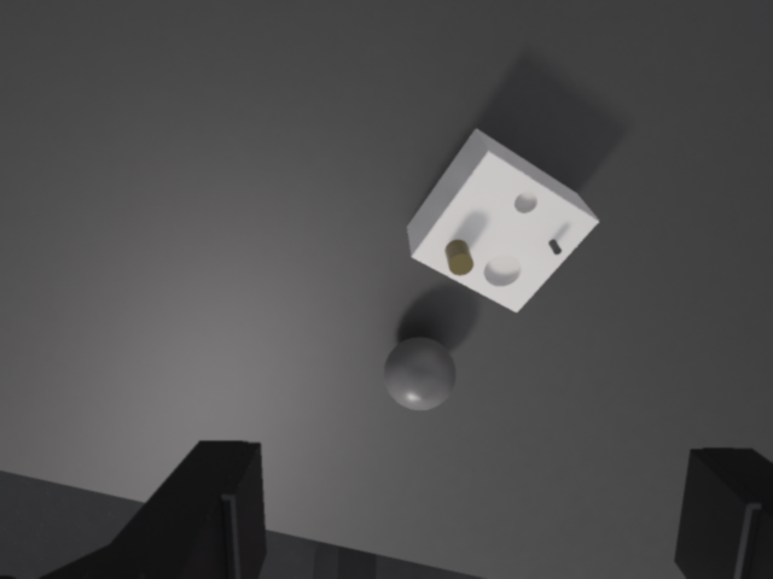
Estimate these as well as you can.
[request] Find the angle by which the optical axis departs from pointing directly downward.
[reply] 33 deg
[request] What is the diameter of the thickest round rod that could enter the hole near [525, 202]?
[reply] 1 cm
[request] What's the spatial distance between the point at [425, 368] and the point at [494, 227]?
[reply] 9 cm
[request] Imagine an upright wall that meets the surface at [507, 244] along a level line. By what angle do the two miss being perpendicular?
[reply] 0 deg
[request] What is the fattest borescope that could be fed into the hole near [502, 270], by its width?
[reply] 2 cm
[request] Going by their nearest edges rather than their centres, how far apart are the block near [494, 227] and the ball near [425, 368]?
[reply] 5 cm
